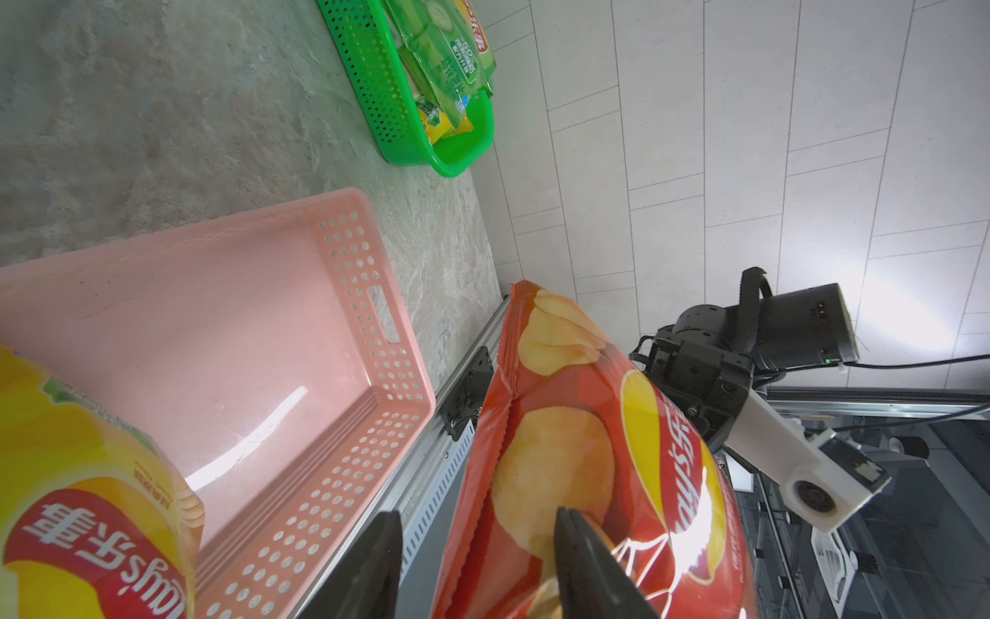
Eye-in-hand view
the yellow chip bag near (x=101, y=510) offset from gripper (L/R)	left by 16 cm
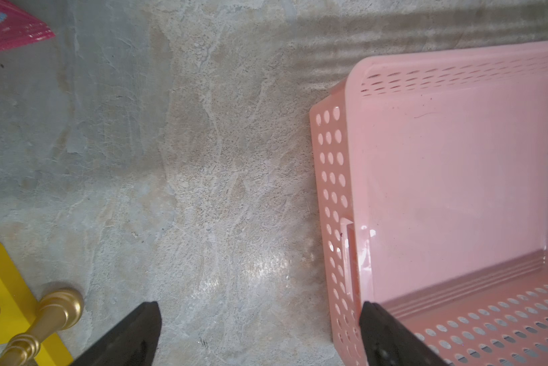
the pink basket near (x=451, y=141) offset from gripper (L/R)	right by 21 cm
